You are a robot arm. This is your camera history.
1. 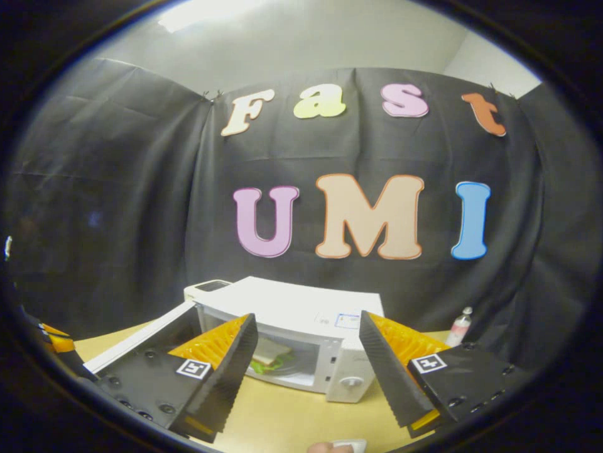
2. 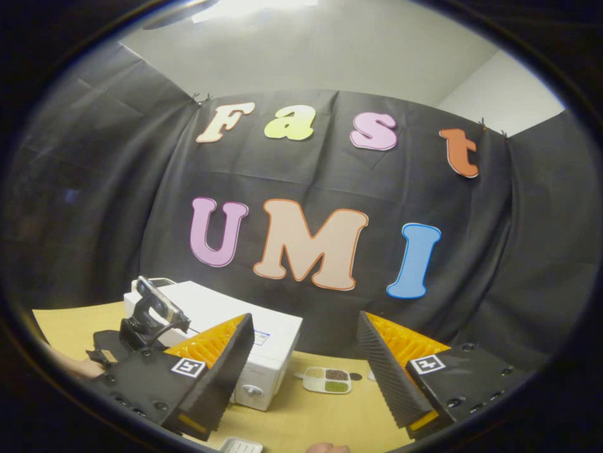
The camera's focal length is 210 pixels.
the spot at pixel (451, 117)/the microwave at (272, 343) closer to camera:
the microwave at (272, 343)
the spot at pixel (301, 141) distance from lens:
29.4 inches
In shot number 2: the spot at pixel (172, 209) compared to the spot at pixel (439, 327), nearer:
the spot at pixel (439, 327)
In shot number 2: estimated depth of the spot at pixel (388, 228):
25.4 inches
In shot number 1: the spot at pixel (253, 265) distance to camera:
30.3 inches
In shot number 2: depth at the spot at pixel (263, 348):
12.9 inches
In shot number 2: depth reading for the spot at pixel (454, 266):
22.9 inches
